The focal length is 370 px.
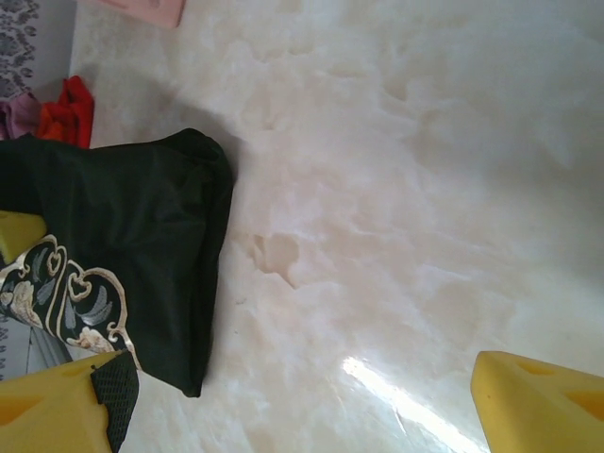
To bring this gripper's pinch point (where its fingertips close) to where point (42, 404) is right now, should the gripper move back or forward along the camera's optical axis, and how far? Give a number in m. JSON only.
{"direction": "back", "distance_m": 0.028}

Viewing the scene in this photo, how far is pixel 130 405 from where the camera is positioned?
0.301 ft

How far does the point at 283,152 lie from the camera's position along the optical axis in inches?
8.45

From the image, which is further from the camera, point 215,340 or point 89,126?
point 89,126

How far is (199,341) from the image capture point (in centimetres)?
25.1

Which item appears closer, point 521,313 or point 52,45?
point 521,313

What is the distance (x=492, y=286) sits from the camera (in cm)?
13.5

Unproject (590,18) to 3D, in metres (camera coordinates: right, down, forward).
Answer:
(0.091, -0.067, 0.117)

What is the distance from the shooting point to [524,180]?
129mm

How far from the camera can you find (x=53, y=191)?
26.8cm

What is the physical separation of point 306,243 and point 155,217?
104 millimetres

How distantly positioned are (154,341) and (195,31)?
0.232 meters

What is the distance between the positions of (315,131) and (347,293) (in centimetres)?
8.6

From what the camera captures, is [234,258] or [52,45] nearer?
[234,258]

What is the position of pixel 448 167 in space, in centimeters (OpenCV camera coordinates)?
(5.8, -2.5, 14.7)

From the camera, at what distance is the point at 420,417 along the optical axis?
15.2 cm

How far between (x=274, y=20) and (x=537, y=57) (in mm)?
153

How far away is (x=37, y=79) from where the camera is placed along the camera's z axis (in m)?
0.565

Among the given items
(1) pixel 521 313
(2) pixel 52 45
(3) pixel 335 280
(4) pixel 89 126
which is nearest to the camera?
(1) pixel 521 313

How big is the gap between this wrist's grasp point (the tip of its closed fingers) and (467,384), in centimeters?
8.1

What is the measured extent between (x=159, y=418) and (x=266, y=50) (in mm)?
302

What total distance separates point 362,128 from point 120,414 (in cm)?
14.7

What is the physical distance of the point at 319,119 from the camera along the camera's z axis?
0.643 feet

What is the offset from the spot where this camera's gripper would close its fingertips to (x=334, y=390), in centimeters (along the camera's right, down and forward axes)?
(1.5, 4.4, 9.1)

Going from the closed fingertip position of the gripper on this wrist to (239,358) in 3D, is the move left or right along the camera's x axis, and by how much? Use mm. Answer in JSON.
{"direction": "left", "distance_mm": 41}

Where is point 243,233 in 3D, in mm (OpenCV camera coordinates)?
(-37, 2, 238)

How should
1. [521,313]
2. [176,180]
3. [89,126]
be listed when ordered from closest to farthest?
[521,313], [176,180], [89,126]
